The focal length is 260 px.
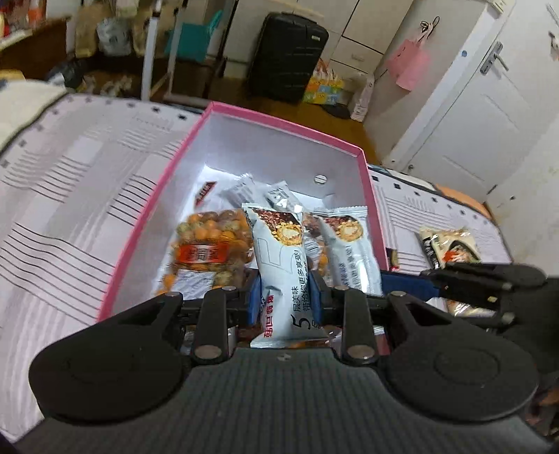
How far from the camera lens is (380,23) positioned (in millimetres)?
1233

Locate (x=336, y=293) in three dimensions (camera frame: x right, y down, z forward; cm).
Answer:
(2.3, 3.3, 10.5)

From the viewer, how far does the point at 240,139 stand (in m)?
0.323

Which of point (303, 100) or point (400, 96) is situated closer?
point (400, 96)

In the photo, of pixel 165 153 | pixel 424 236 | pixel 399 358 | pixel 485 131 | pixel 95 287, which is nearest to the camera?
pixel 399 358

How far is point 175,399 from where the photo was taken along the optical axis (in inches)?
1.68

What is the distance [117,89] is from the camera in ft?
3.252

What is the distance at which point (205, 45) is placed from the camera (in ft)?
3.683

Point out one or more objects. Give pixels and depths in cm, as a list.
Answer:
- striped bedspread [63,196]: 23.9 cm
- wafer bar [280,251]: 14.7 cm

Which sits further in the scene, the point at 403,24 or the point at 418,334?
the point at 403,24

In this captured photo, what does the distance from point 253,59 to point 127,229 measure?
1.359 meters

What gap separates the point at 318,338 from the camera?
132 mm

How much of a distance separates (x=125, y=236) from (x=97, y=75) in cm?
143.2

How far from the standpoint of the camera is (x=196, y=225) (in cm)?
25.9

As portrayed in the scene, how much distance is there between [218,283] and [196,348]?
157mm

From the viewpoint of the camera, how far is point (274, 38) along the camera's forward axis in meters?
1.138

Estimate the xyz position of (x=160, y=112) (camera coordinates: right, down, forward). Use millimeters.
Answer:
(-215, -184, 398)

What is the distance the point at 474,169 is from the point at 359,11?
1246 mm
